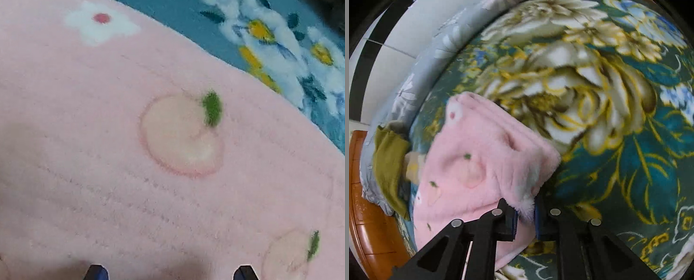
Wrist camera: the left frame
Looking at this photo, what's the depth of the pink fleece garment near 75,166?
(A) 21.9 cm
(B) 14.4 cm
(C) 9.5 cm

(B) 14.4 cm

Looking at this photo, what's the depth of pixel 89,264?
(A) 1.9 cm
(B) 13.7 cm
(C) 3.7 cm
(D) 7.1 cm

(B) 13.7 cm

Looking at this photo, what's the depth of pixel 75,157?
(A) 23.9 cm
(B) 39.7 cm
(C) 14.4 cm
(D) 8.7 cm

(C) 14.4 cm

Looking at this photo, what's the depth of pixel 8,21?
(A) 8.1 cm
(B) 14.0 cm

(B) 14.0 cm

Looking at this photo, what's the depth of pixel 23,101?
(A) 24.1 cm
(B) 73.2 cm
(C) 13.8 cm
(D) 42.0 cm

(C) 13.8 cm

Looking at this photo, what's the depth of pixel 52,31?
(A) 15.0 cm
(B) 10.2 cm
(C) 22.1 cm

(A) 15.0 cm

